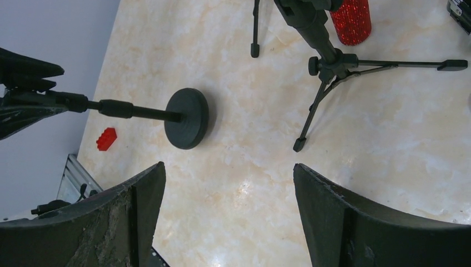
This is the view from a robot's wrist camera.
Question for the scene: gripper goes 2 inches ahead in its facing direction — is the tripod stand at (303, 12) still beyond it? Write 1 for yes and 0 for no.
1

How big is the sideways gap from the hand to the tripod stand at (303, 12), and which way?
Approximately 2.0 inches right.

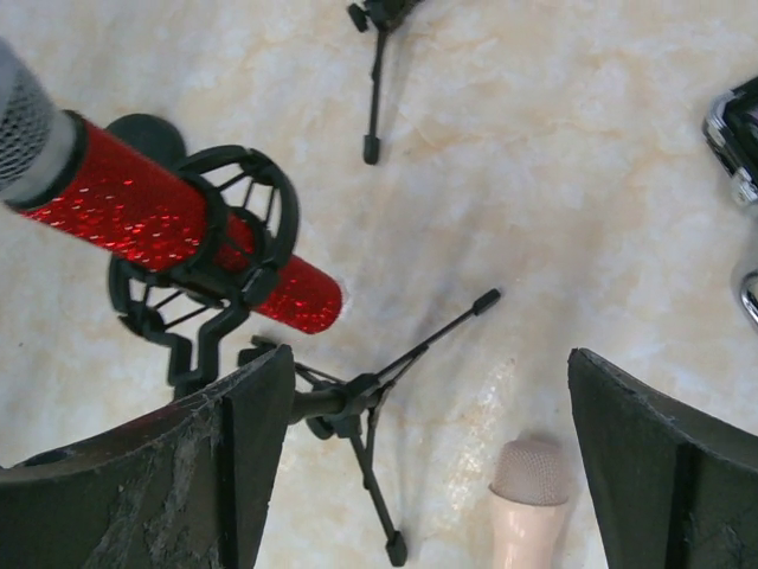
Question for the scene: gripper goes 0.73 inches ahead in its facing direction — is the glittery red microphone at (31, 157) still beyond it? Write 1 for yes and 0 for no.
1

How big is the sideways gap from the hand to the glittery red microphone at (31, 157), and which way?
Approximately 4.6 inches left.

